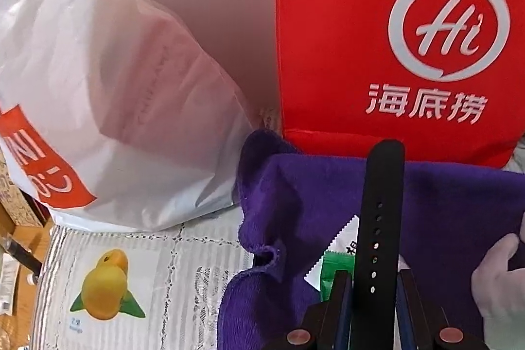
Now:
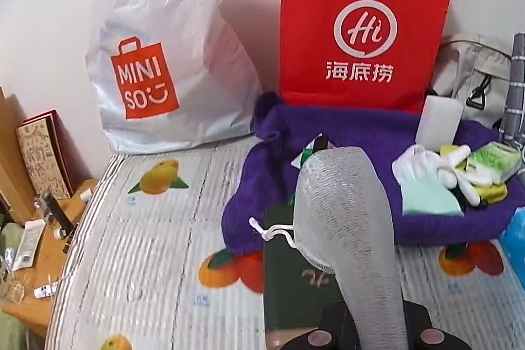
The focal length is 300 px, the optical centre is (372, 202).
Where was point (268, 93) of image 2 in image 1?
[262, 132]
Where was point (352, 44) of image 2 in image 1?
[422, 55]
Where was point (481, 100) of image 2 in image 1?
out of view
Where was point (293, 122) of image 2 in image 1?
[306, 185]
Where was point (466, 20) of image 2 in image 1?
out of view
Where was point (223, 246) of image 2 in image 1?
out of view
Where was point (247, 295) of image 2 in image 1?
out of view
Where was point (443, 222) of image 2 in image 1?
out of view
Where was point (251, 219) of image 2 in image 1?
out of view
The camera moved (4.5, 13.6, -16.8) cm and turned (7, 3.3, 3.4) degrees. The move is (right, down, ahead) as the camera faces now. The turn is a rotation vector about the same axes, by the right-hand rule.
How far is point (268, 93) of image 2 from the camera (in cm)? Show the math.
Same point in image 1: (262, 132)
Lens distortion: too large to triangulate
Estimated depth ~ 39.3 cm
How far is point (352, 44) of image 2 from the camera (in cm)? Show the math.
Same point in image 1: (422, 55)
Lens distortion: too large to triangulate
Estimated depth ~ 36.4 cm
